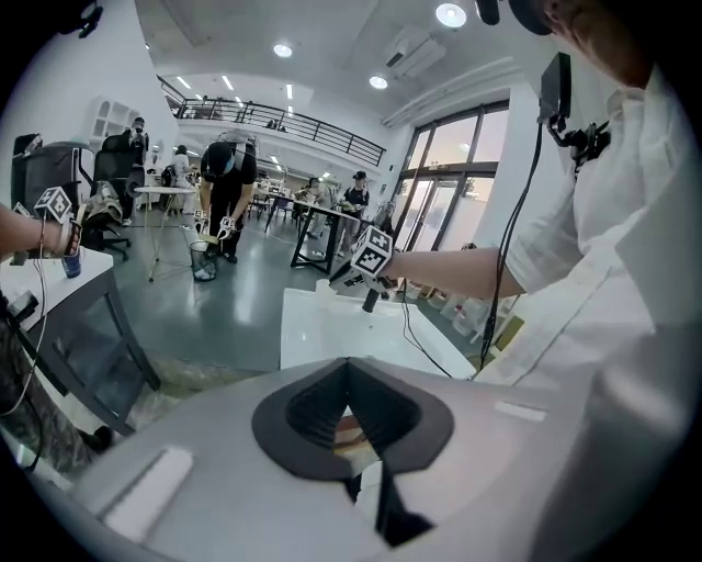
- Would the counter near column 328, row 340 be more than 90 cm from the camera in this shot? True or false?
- false
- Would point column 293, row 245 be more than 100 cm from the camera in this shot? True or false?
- true
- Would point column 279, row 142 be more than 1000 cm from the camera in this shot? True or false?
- false
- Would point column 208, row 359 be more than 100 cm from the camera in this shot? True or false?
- false
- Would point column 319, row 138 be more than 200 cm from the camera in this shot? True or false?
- true
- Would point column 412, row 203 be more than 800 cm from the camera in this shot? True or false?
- false
